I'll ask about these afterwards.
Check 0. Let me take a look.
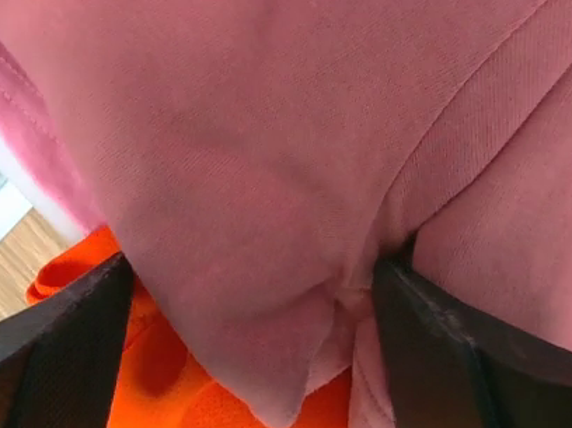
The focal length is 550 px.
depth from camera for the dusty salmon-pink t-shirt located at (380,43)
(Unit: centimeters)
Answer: 12.0
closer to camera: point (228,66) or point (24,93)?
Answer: point (228,66)
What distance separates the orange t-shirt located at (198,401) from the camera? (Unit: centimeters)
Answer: 14.2
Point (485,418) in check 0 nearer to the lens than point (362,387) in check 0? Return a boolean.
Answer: true
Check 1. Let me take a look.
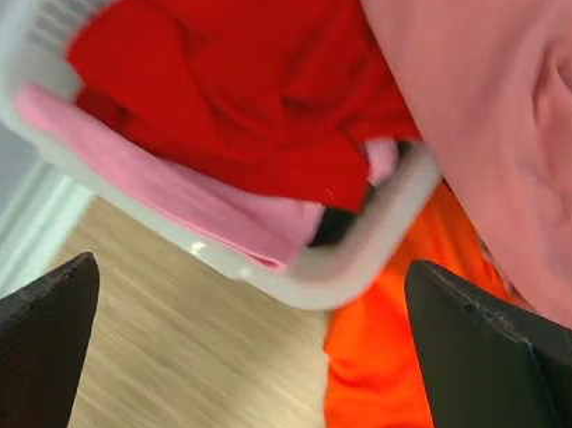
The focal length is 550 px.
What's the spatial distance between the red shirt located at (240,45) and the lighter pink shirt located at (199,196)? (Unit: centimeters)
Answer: 9.1
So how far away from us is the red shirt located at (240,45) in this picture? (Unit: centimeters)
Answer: 31.5
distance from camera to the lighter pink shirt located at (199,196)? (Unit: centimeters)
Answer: 31.0
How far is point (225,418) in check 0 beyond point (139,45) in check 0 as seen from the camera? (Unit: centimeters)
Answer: 2.4
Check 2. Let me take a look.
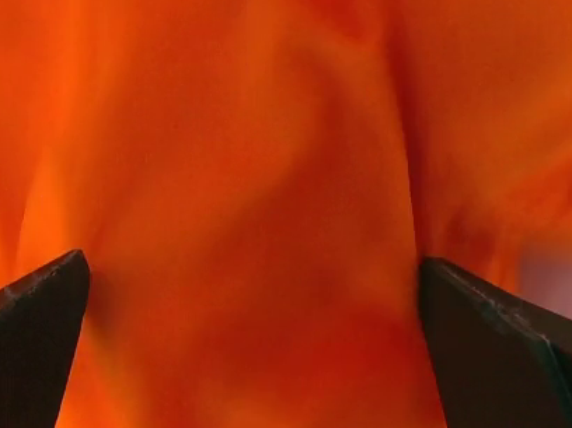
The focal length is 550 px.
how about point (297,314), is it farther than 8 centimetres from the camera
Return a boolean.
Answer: true
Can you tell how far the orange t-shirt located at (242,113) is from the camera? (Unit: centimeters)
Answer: 15.0
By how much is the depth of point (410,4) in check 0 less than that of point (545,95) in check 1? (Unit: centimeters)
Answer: 17.5
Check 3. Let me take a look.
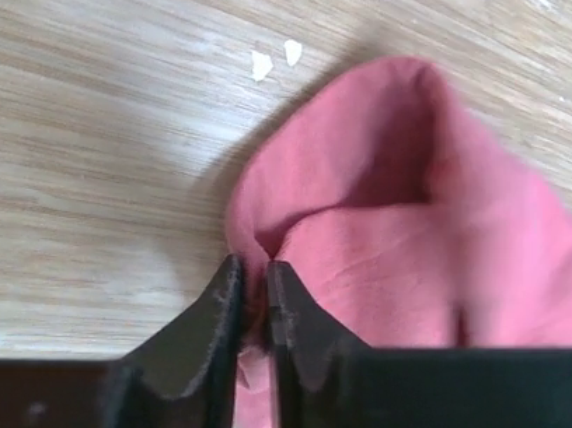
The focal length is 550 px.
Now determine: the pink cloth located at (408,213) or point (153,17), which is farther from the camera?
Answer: pink cloth located at (408,213)
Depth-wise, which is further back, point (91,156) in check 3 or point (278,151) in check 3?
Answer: point (278,151) in check 3
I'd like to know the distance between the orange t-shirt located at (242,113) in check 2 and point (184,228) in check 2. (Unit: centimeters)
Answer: 3.5
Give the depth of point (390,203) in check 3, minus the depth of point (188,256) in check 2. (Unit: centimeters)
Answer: 2.8
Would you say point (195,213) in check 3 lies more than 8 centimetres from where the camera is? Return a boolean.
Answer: true
